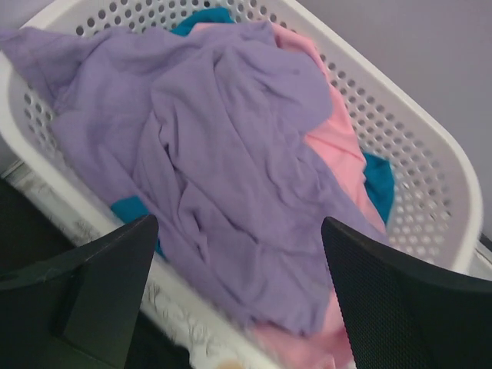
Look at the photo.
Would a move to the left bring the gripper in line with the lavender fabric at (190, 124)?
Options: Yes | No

Yes

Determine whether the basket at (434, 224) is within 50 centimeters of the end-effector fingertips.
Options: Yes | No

Yes

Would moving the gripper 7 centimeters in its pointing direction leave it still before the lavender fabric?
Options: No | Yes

Yes

